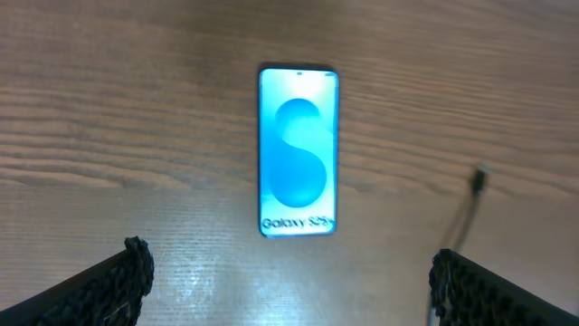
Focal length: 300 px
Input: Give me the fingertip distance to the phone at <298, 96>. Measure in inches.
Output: 7.8
